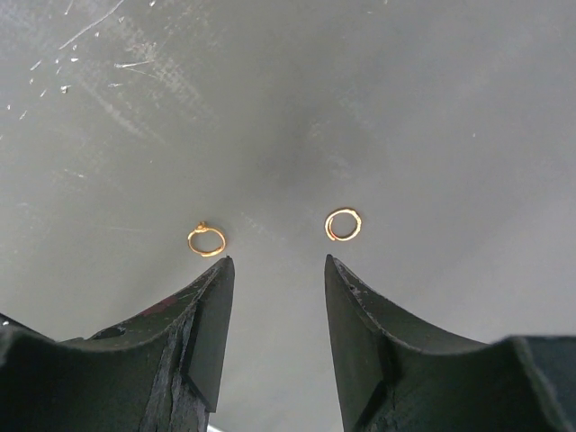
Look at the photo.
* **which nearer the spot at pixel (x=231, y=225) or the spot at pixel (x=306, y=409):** the spot at pixel (x=231, y=225)
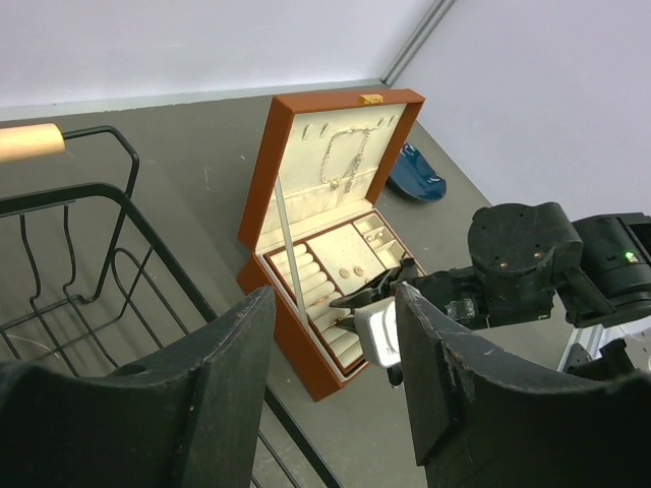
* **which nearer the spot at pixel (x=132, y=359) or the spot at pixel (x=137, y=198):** the spot at pixel (x=132, y=359)
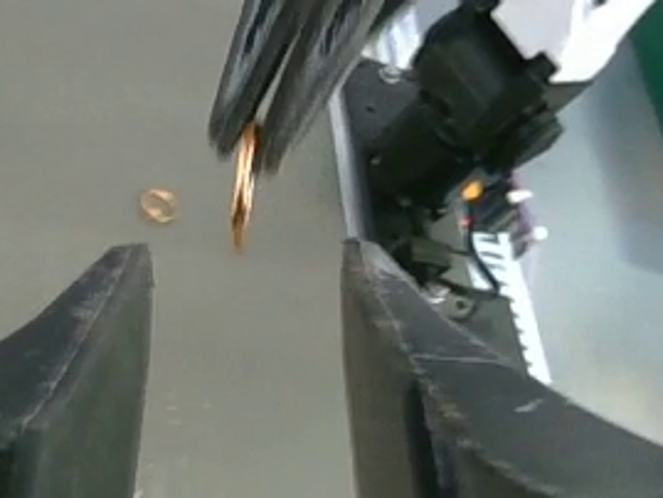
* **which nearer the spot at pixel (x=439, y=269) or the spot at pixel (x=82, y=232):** the spot at pixel (x=82, y=232)
